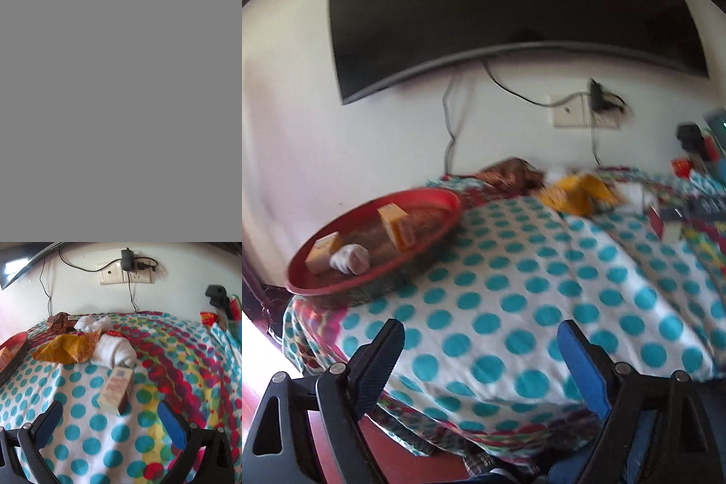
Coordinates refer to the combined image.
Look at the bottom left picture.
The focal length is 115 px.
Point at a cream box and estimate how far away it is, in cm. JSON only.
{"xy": [116, 388], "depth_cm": 14.0}
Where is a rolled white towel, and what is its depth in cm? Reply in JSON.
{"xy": [116, 352], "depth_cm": 17.7}
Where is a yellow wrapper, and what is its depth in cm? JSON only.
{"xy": [69, 347], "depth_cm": 19.6}
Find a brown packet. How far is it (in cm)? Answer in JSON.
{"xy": [60, 320], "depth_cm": 29.9}
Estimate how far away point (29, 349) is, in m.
0.314
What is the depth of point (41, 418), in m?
0.073
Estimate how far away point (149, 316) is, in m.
0.339
